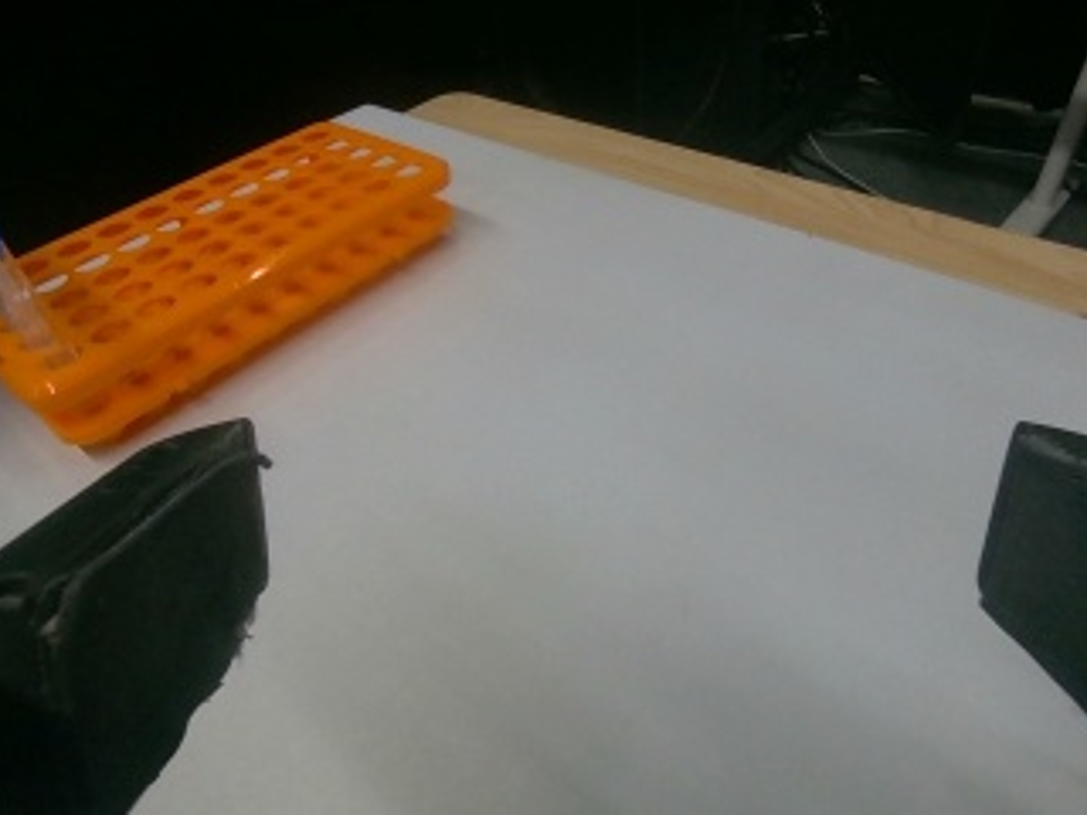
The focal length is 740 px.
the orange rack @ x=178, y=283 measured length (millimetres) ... 239
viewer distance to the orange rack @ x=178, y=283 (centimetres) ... 35.0
